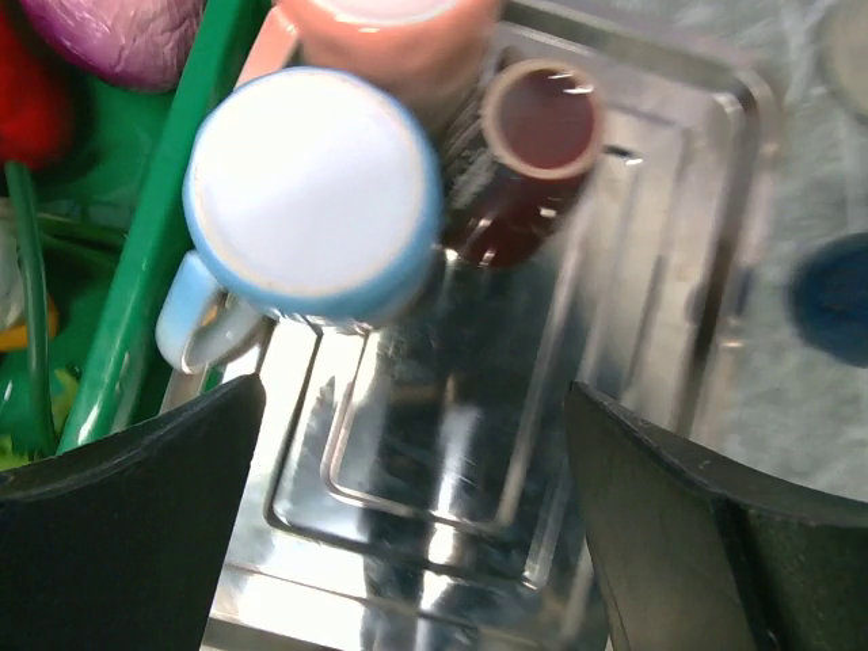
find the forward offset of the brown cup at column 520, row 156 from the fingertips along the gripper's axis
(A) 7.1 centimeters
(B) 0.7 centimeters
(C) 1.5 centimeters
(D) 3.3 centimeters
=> A
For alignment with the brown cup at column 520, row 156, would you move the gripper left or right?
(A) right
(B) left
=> A
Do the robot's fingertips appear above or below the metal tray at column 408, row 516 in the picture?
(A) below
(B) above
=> B
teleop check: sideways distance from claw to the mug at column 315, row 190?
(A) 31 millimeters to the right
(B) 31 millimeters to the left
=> B
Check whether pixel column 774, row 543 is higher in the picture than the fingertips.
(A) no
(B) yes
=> A
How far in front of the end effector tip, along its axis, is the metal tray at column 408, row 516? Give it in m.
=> 0.009 meters
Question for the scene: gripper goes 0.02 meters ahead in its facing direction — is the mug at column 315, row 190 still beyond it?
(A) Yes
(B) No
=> A
